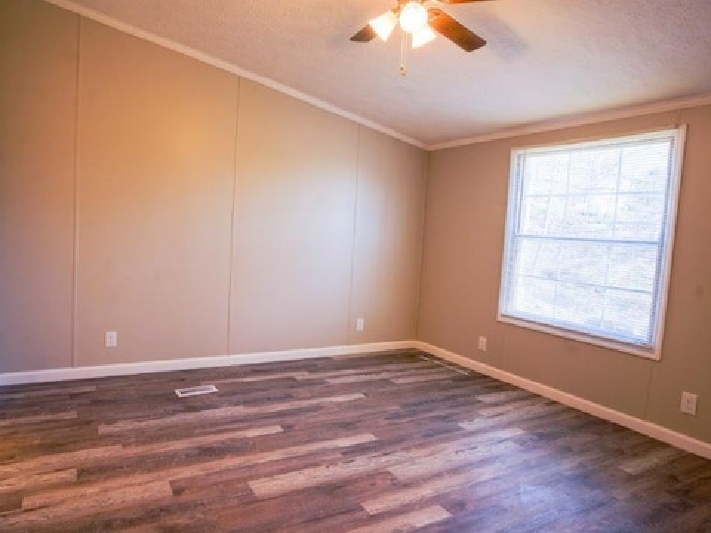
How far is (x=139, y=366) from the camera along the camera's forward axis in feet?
12.1

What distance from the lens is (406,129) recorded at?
482 cm

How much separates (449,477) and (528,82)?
2664 mm

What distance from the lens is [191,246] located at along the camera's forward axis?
384cm

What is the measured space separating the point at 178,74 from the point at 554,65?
2.85 metres

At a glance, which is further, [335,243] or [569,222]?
[335,243]

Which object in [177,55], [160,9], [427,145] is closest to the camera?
[160,9]

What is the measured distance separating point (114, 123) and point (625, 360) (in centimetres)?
431

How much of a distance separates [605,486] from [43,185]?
4.19m

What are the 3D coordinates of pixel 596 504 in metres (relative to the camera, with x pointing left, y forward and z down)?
(-1.22, 2.45, 1.22)

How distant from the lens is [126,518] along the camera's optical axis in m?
1.89

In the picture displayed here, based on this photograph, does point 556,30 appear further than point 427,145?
No

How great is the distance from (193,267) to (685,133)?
12.4 feet

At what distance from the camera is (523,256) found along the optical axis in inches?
170

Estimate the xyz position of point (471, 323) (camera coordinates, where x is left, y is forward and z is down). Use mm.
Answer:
(-1162, 4724, 581)

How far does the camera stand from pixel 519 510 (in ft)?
7.59

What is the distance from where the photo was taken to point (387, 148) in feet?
16.3

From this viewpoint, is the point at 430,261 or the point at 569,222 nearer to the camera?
the point at 569,222

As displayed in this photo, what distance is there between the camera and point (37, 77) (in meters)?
3.12

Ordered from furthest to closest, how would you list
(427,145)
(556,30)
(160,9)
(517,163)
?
(427,145), (517,163), (160,9), (556,30)

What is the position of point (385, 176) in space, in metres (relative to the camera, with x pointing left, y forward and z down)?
(-0.31, 4.98, -0.98)

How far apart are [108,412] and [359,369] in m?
2.25

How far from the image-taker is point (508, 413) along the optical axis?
3577 mm
